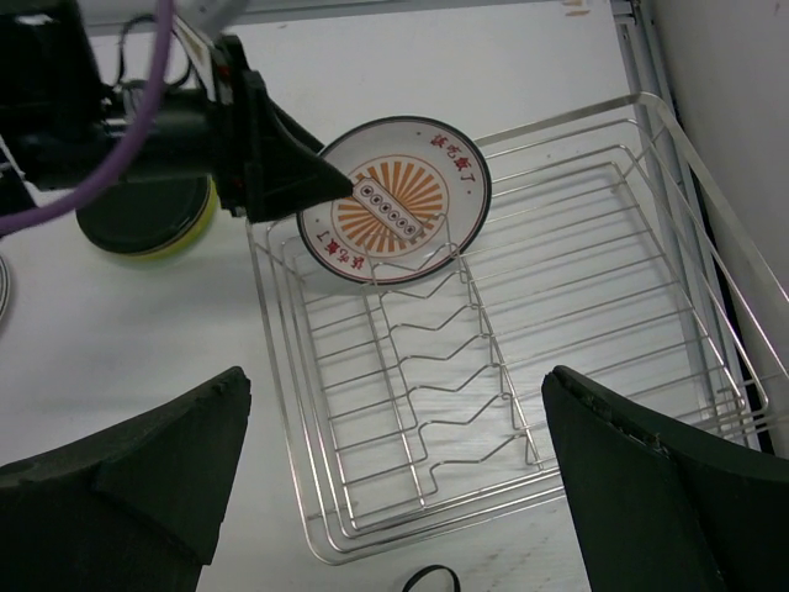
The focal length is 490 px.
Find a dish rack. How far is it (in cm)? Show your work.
Pixel: (593, 271)
Opposite edges: (277, 390), (757, 253)
Size in pixels = √((757 - 277)² + (390 - 253)²) = 499 px
Actual size ≈ 49.7 cm
Distance = focal length × actual size / size in pixels = 490 × 49.7 / 499 = 48.8 cm
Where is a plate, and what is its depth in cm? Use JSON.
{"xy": [417, 206], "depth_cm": 43.9}
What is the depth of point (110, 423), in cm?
48.6
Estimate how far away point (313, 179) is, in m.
0.354
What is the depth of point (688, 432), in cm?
9.1
